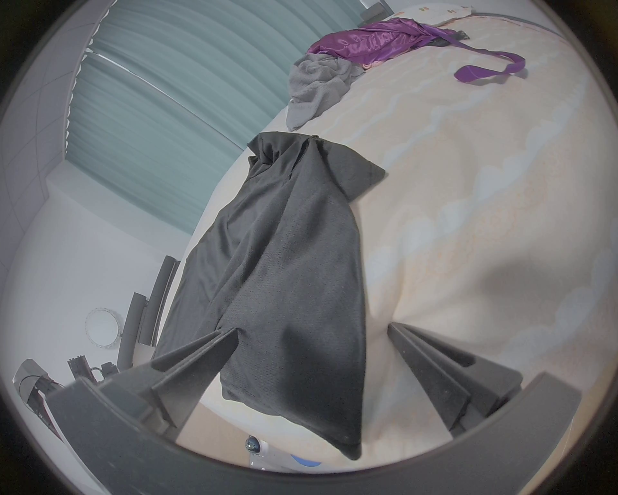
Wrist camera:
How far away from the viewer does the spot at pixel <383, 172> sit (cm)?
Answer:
~11.3 cm
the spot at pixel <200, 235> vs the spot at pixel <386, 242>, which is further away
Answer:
The spot at pixel <200, 235>
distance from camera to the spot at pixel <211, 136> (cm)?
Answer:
~127.5 cm
